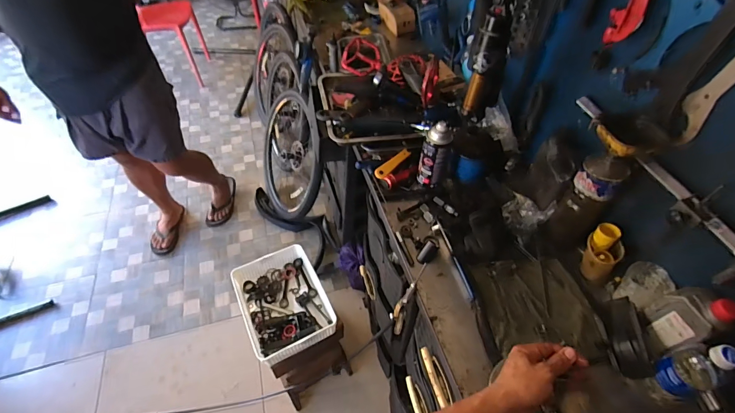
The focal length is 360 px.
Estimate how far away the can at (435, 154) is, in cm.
86.2
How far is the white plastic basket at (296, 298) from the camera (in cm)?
117.0
